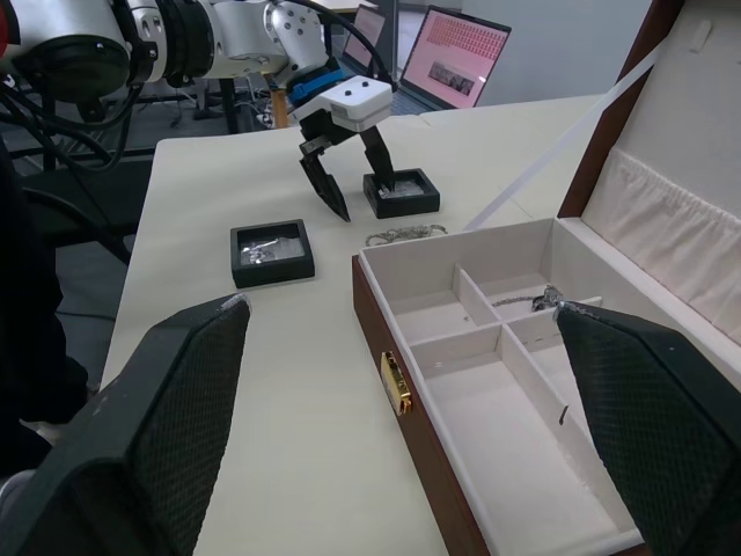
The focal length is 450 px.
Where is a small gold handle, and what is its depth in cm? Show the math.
Location: (400, 396)
Endpoints: (383, 354), (406, 413)
Size in the image = sqrt((406 - 383)^2 + (413 - 354)^2) = 63 px
Physical size: about 3.6 cm
Depth = focal length * physical size / size in the image = 450 * 3.6 / 63 = 25.7 cm
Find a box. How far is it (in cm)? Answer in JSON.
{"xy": [642, 242], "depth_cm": 30.8}
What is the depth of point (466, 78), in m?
1.077
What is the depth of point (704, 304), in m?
0.268
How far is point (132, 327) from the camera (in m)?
0.351
